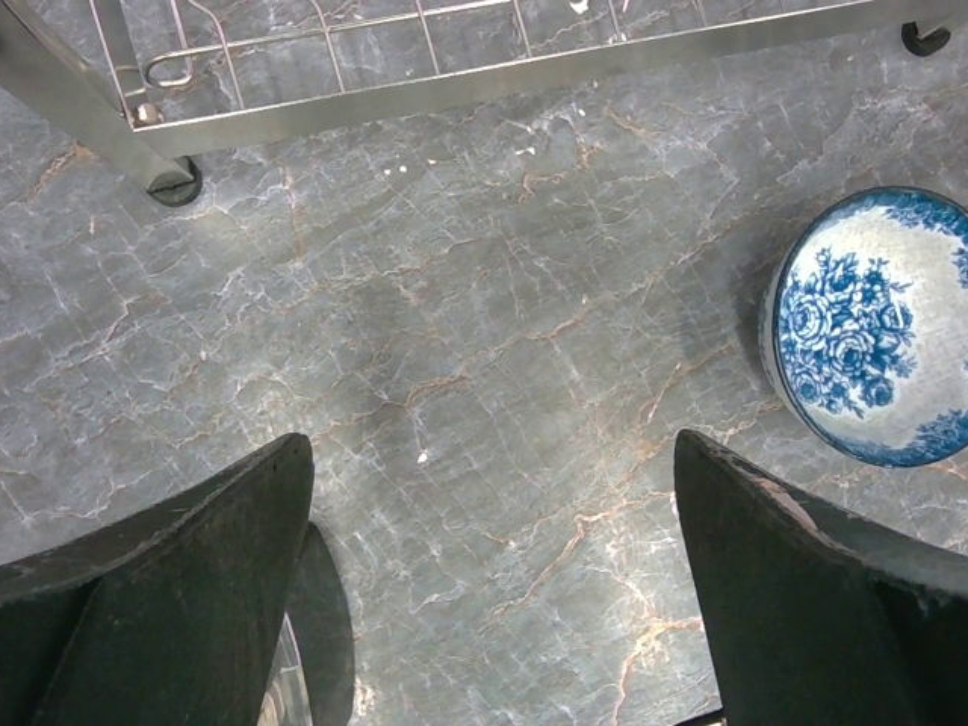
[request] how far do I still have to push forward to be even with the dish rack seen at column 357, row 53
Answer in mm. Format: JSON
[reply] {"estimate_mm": 218}
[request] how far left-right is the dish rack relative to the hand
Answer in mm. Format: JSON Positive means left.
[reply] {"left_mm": 61}
